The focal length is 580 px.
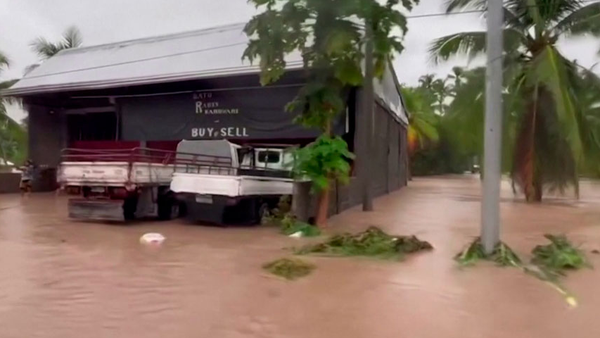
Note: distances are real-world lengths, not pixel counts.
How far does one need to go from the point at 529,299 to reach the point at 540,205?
1281 centimetres

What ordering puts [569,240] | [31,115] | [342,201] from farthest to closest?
1. [31,115]
2. [342,201]
3. [569,240]

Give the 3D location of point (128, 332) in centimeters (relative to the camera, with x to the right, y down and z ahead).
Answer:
(-149, 141, 486)

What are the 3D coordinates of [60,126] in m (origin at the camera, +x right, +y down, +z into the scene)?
(-10.51, -1.88, 24.51)

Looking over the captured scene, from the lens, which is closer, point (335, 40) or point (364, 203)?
point (335, 40)

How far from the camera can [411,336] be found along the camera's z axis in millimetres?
5029

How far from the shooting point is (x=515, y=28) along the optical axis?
18013 mm

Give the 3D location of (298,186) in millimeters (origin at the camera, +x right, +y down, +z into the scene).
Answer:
(-42, 348, 11662)

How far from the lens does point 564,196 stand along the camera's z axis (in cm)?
2059

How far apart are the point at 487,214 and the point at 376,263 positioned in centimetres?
167

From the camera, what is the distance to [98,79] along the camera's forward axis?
20.1 meters

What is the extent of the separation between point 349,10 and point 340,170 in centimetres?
323

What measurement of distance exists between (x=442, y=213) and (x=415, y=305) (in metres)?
10.5

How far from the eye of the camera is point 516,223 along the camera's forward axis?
13.1 m

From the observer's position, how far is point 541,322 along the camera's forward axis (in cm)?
553

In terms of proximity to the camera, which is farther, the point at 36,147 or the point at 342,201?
the point at 36,147

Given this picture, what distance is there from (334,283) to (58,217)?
30.5 feet

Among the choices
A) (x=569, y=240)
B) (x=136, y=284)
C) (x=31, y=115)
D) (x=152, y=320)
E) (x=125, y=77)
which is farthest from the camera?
(x=31, y=115)

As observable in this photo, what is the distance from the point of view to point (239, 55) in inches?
727

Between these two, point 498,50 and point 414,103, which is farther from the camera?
point 414,103

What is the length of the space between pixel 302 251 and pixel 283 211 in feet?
12.6

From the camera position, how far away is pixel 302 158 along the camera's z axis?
37.9 feet

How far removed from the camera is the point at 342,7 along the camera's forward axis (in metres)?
11.8
